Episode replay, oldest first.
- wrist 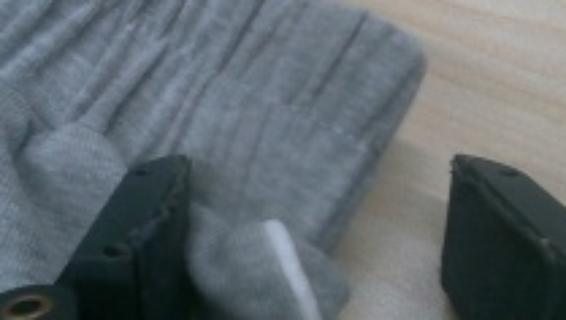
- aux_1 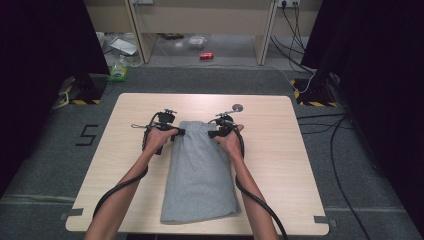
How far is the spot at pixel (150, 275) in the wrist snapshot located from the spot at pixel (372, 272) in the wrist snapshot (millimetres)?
roughly 56 mm
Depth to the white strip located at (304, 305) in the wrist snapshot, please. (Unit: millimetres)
roughly 86 mm
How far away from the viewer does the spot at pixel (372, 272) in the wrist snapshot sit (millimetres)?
roughly 116 mm
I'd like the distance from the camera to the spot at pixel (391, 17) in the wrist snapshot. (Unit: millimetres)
roughly 140 mm
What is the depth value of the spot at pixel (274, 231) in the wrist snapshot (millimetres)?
roughly 91 mm
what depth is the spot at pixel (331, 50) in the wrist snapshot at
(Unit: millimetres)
roughly 103 mm
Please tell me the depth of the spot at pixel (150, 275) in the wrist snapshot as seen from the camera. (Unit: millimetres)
roughly 73 mm
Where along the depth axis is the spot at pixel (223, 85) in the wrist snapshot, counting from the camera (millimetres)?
roughly 111 mm
